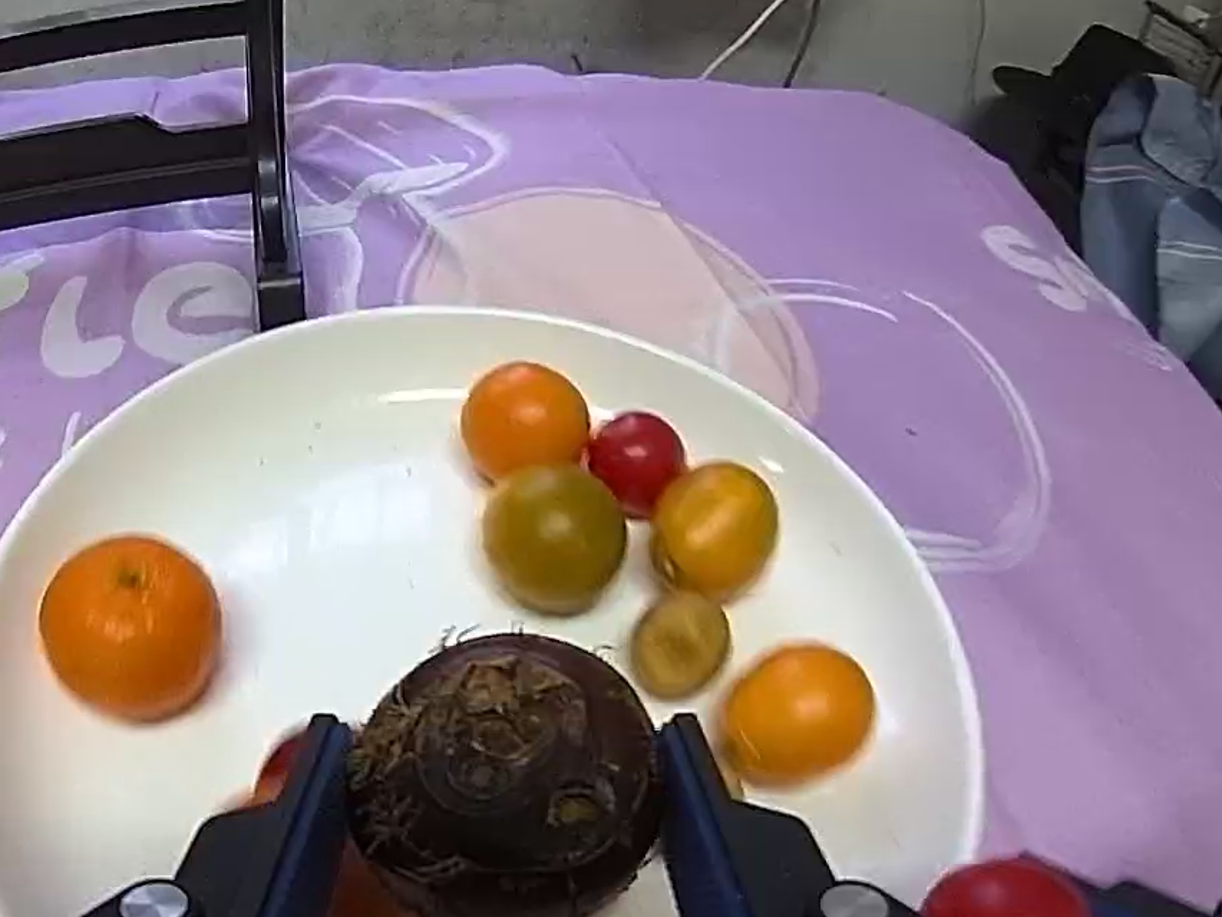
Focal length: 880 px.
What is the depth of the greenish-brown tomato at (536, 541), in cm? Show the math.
Physical size ≈ 3.8 cm
Opposite edges: (481, 541), (627, 541)
Size in pixels = 627 − 481 = 146 px
Depth = focal length × physical size ÷ size in pixels = 880 × 3.8 ÷ 146 = 22.9 cm
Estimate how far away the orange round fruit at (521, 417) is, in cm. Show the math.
Physical size ≈ 3.8 cm
Opposite edges: (459, 432), (586, 403)
Size in pixels = √((586 − 459)² + (432 − 403)²) = 130 px
Depth = focal length × physical size ÷ size in pixels = 880 × 3.8 ÷ 130 = 25.7 cm
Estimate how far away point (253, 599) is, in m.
0.23
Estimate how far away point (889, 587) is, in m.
0.23
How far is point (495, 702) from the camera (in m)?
0.11
